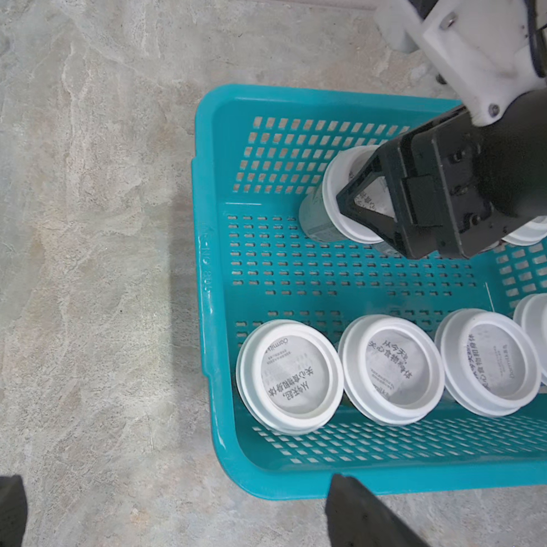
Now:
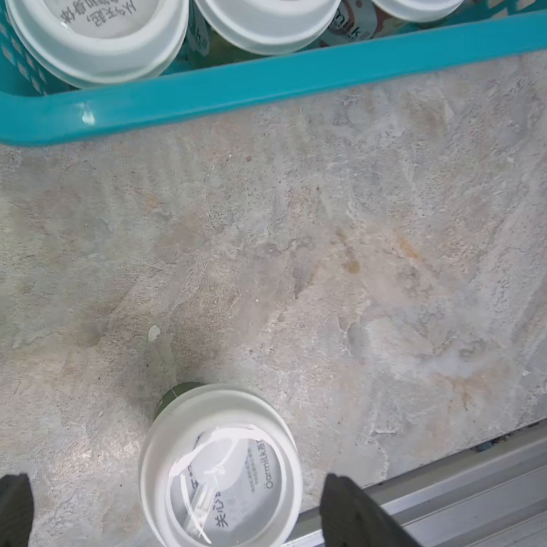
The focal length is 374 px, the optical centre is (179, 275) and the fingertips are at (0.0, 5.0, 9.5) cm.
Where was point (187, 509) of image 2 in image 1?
out of view
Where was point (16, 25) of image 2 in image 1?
[243, 391]
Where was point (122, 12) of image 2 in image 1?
[301, 390]
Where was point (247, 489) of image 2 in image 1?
out of view
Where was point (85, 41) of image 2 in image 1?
[281, 410]
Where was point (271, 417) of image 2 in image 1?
out of view
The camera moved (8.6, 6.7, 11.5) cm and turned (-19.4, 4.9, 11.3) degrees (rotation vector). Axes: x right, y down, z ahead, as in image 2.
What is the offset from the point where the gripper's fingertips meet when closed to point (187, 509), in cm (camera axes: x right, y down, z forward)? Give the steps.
In image 1: out of view, so can't triangulate
Depth by eye ≈ 14.5 cm
Right of the camera ≈ 0.3 cm
Down from the camera ≈ 8.5 cm
Offset = (right, down, depth) − fingertips = (0.3, 8.5, 14.5) − (0.0, 5.0, 9.5) = (0.3, 3.5, 5.0) cm
If I closed now, would that point be between the fingertips? no
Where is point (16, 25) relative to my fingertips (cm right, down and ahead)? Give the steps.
In image 1: (243, 391)
Lens distortion: small, but non-square pixels can throw off triangulation
Depth by eye ≈ 14.2 cm
Right of the camera ≈ -6.2 cm
Down from the camera ≈ -8.9 cm
Offset = (right, down, depth) − fingertips = (-6.2, -8.9, 14.2) − (0.0, 5.0, 9.5) = (-6.2, -13.9, 4.7) cm
If I closed now, would that point be between the fingertips? no
